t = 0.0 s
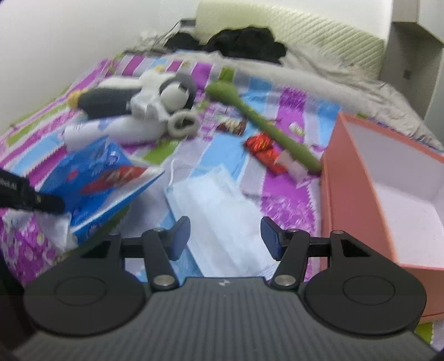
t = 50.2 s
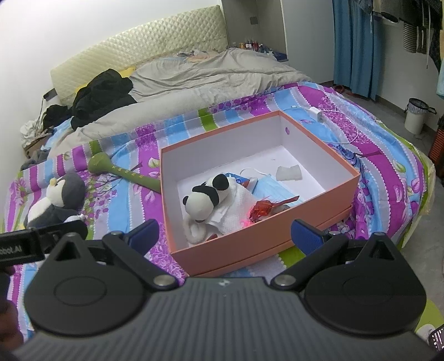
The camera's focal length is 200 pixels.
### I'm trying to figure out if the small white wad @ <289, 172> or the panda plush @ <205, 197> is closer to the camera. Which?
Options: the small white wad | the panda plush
the panda plush

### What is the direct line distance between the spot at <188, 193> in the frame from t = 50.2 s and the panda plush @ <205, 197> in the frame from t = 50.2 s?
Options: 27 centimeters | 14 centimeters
14 centimeters

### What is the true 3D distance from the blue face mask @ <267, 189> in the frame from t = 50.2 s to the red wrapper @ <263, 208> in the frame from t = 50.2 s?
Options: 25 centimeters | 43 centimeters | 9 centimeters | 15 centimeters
9 centimeters

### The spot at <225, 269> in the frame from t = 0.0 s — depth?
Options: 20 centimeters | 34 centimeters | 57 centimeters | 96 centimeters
20 centimeters

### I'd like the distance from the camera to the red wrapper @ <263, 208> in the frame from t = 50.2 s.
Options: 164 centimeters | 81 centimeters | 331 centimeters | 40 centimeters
40 centimeters

